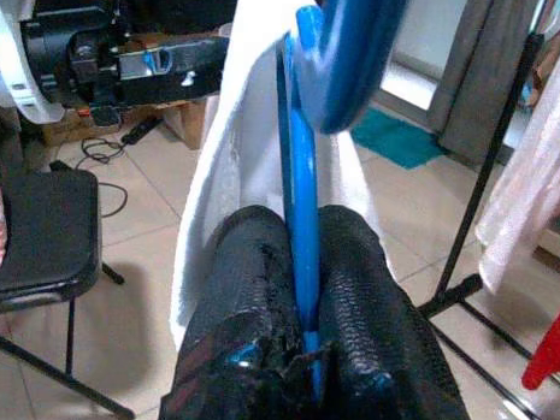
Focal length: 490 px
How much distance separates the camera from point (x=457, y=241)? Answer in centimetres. 108.7 cm
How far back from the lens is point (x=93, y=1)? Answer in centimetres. 19.9 cm
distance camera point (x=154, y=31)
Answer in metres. 0.223 m
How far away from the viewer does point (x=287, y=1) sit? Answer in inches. 3.9 in
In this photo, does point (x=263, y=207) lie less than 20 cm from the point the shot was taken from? yes
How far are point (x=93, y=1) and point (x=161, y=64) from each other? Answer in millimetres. 40 mm
